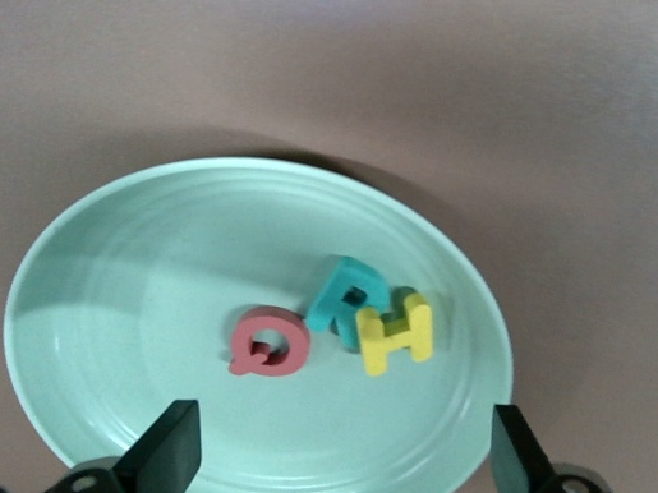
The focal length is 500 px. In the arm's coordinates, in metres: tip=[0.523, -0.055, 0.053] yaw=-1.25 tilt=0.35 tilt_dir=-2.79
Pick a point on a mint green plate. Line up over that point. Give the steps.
Mint green plate: pixel (132, 293)
Going straight down, the gripper lands at: (351, 345)
Error right in the image ≈ -0.090 m
Error up in the image ≈ 0.023 m
Image right, in the arm's axes = (cos(yaw), sin(yaw)) = (cos(-1.25), sin(-1.25)) = (0.315, -0.949)
Image up, in the arm's axes = (-sin(yaw), cos(yaw)) = (0.949, 0.315)
Move = error right · image right + error up · image up = -0.090 · (0.315, -0.949) + 0.023 · (0.949, 0.315) = (-0.007, 0.093) m
Target = tip + move = (0.523, -0.055) + (-0.007, 0.093) = (0.516, 0.038) m
Length of the move = √((-0.007)² + 0.093²) = 0.093 m
Lined up to begin with (within 0.02 m)? 0.093 ≥ 0.02, so no
